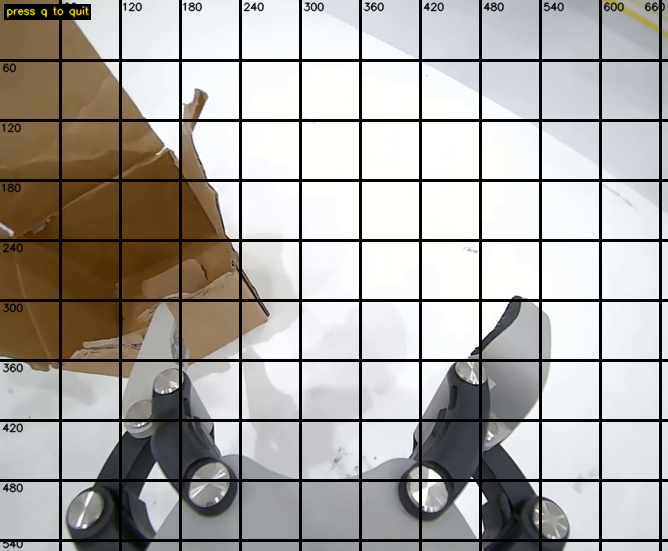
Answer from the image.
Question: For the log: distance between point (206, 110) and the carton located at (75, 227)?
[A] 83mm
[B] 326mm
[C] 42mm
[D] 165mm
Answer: [D]

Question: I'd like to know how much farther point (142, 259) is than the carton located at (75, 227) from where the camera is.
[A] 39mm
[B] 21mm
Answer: [A]

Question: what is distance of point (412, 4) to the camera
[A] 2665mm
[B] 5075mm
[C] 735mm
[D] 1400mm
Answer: [D]

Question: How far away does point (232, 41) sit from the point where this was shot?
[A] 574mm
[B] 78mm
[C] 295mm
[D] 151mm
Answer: [C]

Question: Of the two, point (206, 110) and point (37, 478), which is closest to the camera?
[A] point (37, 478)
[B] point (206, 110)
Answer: [A]

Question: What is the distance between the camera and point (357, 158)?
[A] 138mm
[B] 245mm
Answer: [B]

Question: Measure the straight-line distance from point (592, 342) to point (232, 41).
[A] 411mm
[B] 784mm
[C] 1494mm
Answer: [A]

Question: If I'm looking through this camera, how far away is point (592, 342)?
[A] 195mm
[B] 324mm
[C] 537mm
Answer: [A]

